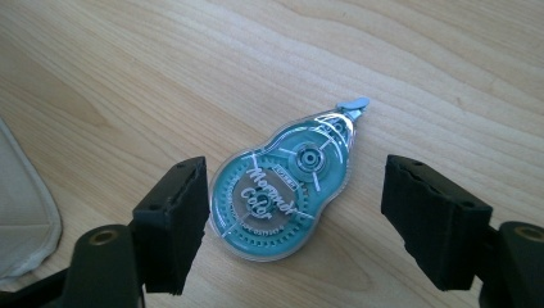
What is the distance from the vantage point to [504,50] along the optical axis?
14.7cm

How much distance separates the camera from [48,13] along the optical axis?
0.161m

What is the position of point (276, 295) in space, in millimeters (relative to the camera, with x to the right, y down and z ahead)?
(2, 66, 129)

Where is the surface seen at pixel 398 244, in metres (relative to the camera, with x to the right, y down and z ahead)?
(0.060, 0.043, 0.131)

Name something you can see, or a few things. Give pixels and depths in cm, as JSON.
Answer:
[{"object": "dispenser", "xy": [289, 186], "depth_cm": 12.6}, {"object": "case", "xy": [22, 212], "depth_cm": 13.4}]

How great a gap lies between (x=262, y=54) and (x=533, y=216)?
0.155 meters

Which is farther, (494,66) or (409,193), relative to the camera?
(494,66)

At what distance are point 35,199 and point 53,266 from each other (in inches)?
1.34

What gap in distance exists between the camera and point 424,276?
0.128m

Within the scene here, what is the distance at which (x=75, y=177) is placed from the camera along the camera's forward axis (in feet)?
0.466

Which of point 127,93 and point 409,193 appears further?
point 127,93

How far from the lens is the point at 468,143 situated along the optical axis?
0.139 m

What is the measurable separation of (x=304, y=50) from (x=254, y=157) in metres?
0.067

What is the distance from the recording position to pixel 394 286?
128 mm

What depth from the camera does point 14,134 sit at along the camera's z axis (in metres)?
0.148

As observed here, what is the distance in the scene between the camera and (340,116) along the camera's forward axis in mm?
136

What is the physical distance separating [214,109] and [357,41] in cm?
8.5
